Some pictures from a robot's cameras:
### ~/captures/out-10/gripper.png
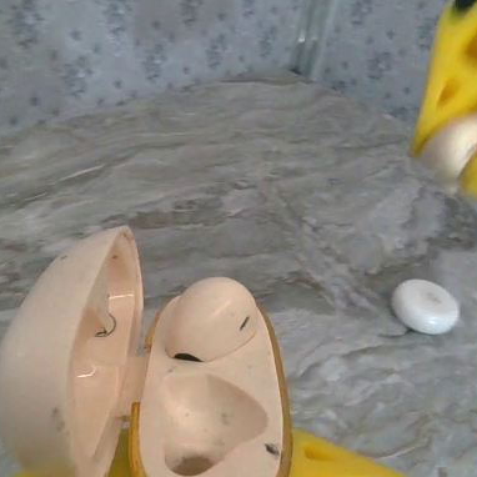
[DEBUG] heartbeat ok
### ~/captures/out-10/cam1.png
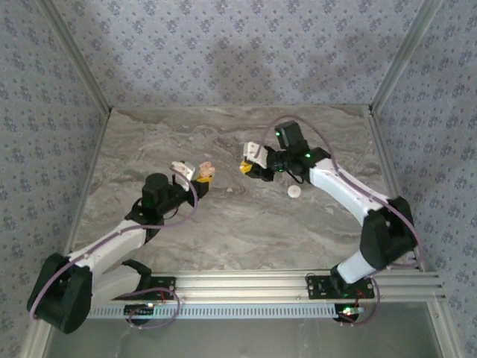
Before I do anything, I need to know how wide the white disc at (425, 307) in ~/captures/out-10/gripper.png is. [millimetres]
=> 51
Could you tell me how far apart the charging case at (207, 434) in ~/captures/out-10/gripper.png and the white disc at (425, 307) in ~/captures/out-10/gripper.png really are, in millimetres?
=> 339
